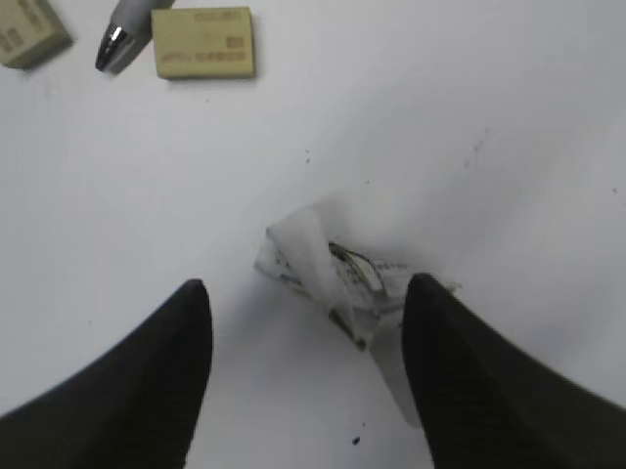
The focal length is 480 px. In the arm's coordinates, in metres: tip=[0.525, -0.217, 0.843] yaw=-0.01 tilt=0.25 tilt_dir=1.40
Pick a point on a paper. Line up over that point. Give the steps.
Paper: at (337, 274)
Going straight down, the gripper lands at: (304, 279)
Offset right in the picture ≈ 0.011 m
Offset up in the picture ≈ 0.002 m
Picture right, in the arm's axes = (cos(yaw), sin(yaw)) = (cos(-0.01), sin(-0.01)) = (1.000, -0.010)
Picture up, in the arm's axes = (-sin(yaw), cos(yaw)) = (0.010, 1.000)
Move = offset right · picture right + offset up · picture up = 0.011 · (1.000, -0.010) + 0.002 · (0.010, 1.000) = (0.011, 0.002) m
New position = tip + move = (0.525, -0.217) + (0.011, 0.002) = (0.536, -0.215) m
Length of the move = √(0.011² + 0.002²) = 0.011 m
Lined up to begin with (within 0.02 m)? 0.011 < 0.02, so yes
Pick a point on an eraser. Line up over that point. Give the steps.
Eraser: at (203, 42)
Going straight down, the gripper lands at: (304, 279)
Offset right in the picture ≈ -0.031 m
Offset up in the picture ≈ 0.074 m
Picture right, in the arm's axes = (cos(yaw), sin(yaw)) = (cos(-0.01), sin(-0.01)) = (1.000, -0.010)
Picture up, in the arm's axes = (-sin(yaw), cos(yaw)) = (0.010, 1.000)
Move = offset right · picture right + offset up · picture up = -0.031 · (1.000, -0.010) + 0.074 · (0.010, 1.000) = (-0.030, 0.074) m
New position = tip + move = (0.525, -0.217) + (-0.030, 0.074) = (0.495, -0.143) m
Length of the move = √((-0.030)² + 0.074²) = 0.080 m
Lined up to begin with (within 0.02 m)? 0.080 ≥ 0.02, so no
